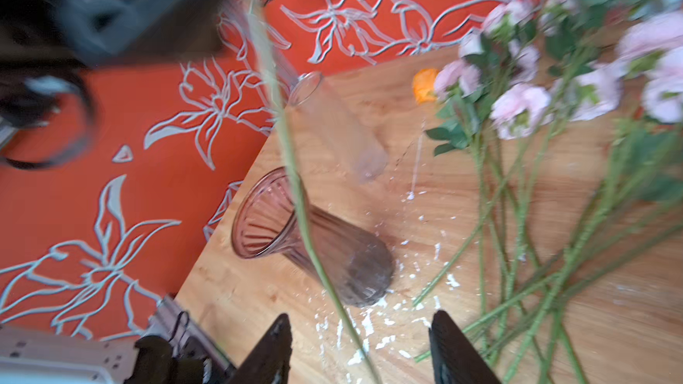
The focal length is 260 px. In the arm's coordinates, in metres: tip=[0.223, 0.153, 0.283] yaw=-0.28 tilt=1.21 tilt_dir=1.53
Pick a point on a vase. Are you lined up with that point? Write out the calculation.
Vase: at (353, 261)
Going straight down, the gripper lands at: (494, 371)
Offset right in the picture ≈ -0.120 m
Offset up in the picture ≈ 0.107 m
Picture right, in the arm's axes = (cos(yaw), sin(yaw)) = (cos(-0.28), sin(-0.28)) = (0.961, -0.276)
Picture up, in the arm's axes = (-sin(yaw), cos(yaw)) = (0.276, 0.961)
Move = offset right · picture right + offset up · picture up = -0.120 · (0.961, -0.276) + 0.107 · (0.276, 0.961) = (-0.086, 0.136) m
Target = tip + move = (0.223, 0.153) + (-0.086, 0.136) = (0.137, 0.289) m
Length of the move = √((-0.086)² + 0.136²) = 0.161 m
Lined up (within 0.02 m)? 0.161 ≥ 0.02, so no
